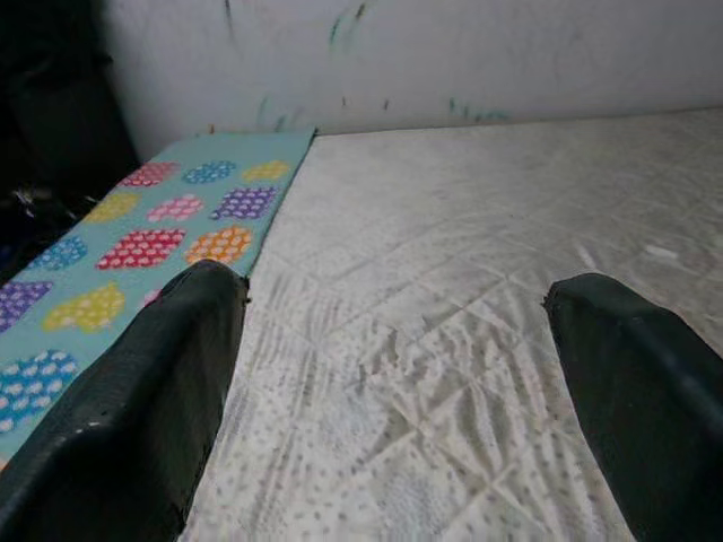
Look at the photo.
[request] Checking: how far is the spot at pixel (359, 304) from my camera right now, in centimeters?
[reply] 67.2 cm
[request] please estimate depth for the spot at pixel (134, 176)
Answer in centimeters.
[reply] 114.2 cm
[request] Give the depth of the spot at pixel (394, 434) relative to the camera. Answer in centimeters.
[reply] 48.9 cm
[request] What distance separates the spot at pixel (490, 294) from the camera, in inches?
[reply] 26.1 in
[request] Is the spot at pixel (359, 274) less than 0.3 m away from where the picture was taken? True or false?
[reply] False
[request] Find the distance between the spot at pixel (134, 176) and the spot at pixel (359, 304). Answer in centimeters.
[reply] 78.6 cm
